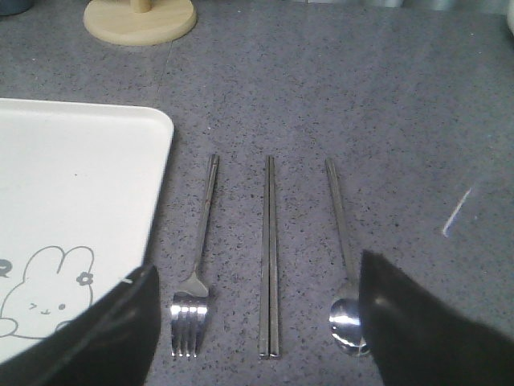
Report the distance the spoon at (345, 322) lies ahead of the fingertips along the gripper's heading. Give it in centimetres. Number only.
13.1

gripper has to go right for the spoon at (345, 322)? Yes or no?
Yes

